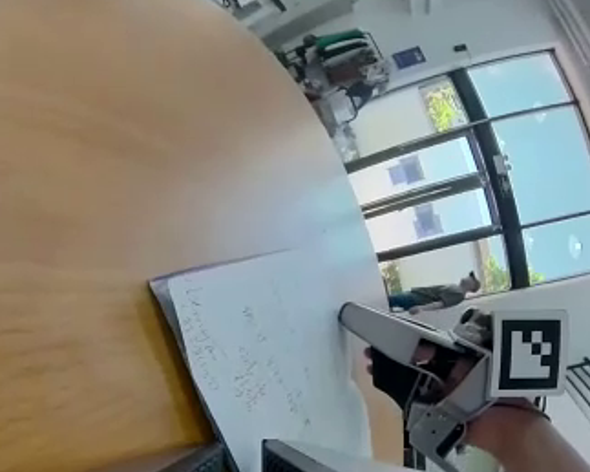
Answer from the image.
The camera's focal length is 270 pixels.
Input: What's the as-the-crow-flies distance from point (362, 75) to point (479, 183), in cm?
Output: 211.6cm
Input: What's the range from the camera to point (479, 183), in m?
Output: 3.766m
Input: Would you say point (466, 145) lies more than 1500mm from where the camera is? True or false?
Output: true
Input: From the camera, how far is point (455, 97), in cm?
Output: 378.7cm
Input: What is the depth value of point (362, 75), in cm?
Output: 367.5cm
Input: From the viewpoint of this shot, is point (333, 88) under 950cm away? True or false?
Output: true
